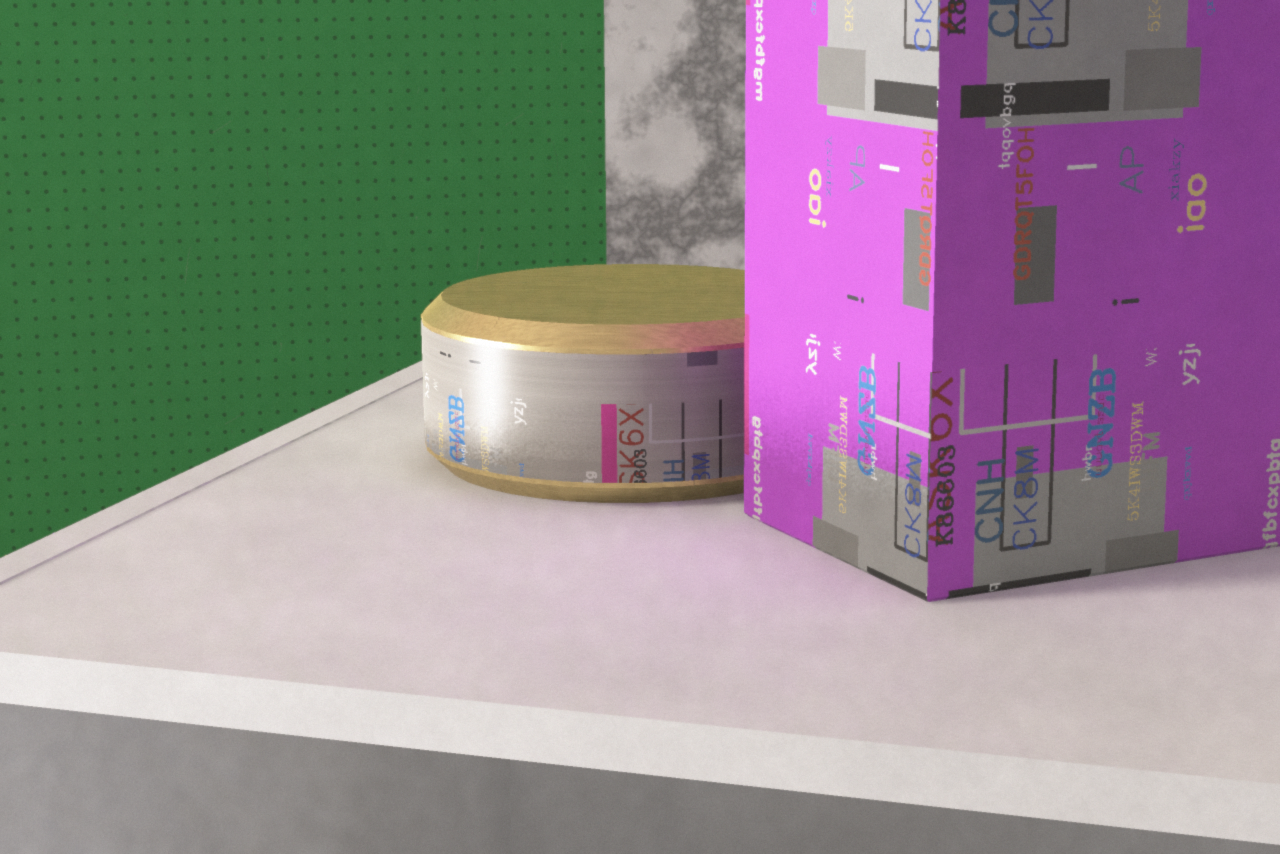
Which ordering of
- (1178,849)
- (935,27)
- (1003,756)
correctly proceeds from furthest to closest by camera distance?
(1178,849), (935,27), (1003,756)

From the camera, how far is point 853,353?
1.273ft

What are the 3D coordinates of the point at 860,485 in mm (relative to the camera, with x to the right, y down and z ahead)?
(38, 10, 391)

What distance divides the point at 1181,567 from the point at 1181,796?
100mm

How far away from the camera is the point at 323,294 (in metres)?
3.06

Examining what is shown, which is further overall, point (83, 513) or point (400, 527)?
point (83, 513)

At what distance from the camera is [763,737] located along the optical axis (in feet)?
1.04

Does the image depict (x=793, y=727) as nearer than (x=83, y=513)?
Yes

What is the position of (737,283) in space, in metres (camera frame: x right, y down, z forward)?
(0.021, -0.030, 0.480)

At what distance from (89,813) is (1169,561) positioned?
7.93 inches

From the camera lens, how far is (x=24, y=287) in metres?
2.97

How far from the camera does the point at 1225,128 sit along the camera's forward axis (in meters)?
0.38

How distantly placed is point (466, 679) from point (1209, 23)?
0.16 m

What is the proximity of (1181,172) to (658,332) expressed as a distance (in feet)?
0.34

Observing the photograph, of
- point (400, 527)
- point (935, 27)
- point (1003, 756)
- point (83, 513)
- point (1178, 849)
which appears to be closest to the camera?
point (1003, 756)

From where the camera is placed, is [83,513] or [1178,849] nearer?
[1178,849]

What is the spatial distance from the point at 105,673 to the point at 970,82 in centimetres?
16.3

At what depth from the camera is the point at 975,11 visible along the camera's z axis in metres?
0.36

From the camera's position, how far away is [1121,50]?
37.1cm

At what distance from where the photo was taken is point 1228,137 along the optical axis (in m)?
0.38

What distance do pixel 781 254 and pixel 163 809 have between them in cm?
16.5

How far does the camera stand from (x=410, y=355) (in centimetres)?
310.5

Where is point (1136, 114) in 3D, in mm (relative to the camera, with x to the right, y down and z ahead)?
(81, -51, 374)
